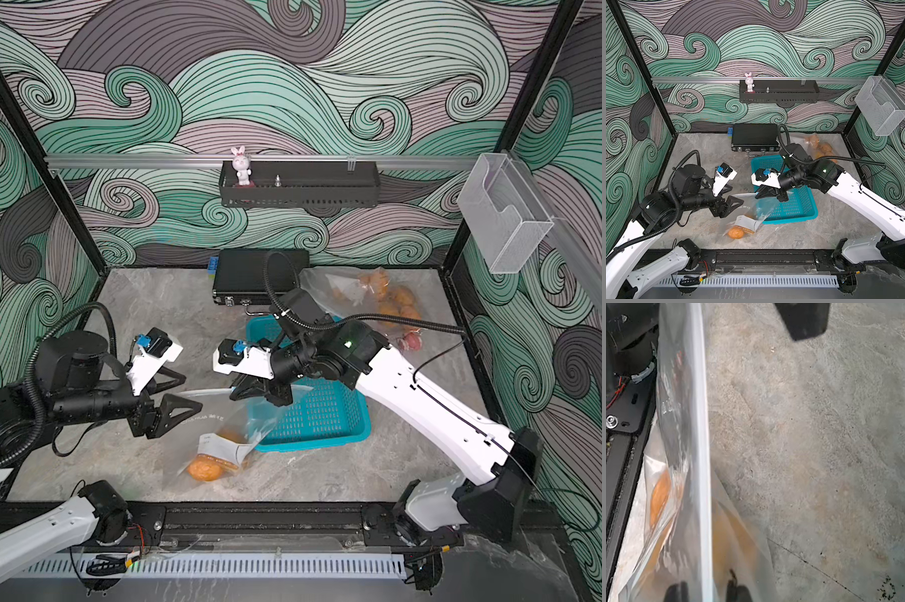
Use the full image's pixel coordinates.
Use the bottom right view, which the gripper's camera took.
Q1. camera to pixel [709, 584] distance pls
Tell me briefly.
A1. Its depth is about 3.5 inches.

Q2. Would you say pixel [741, 481] lies more than 7 inches from where the camera is?
A2. yes

Q3. How far is pixel [723, 443] from me, looking through this camera? Tell me briefly.
A3. Somewhere near 17.3 inches.

Q4. What's the camera depth reading for pixel [830, 486]? Tell me briefly.
A4. I'd say 17.3 inches.

Q5. Kindly provide the distance between pixel [741, 481] and pixel [723, 443]. Tell me briefly.
A5. roughly 2.0 inches

